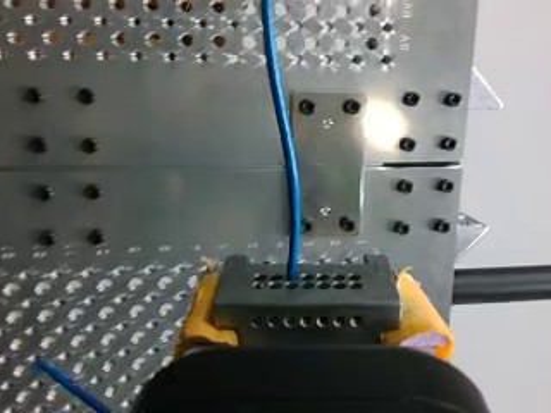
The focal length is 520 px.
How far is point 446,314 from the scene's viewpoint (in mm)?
389

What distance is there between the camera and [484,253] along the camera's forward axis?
426 millimetres

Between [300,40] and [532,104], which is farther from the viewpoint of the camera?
[532,104]

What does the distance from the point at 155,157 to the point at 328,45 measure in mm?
134

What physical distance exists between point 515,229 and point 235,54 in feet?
0.87

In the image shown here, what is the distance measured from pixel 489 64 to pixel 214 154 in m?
0.21

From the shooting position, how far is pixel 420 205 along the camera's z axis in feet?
1.21

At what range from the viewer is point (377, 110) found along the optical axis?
353 millimetres

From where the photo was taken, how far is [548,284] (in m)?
0.43

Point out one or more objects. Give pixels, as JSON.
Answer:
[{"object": "connector", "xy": [307, 300]}, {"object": "cable", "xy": [284, 138]}]

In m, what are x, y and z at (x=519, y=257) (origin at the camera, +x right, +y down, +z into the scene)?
(0.205, 0.043, 0.428)

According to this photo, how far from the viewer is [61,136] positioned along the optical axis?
1.103 feet

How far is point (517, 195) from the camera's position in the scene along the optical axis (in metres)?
0.41

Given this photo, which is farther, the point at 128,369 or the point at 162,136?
the point at 128,369

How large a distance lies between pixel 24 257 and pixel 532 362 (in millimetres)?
414

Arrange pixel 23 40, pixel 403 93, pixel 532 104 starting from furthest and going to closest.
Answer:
pixel 532 104 → pixel 403 93 → pixel 23 40

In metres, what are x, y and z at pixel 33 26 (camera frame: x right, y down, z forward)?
(-0.145, -0.108, 0.322)

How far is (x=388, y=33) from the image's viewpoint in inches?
13.49
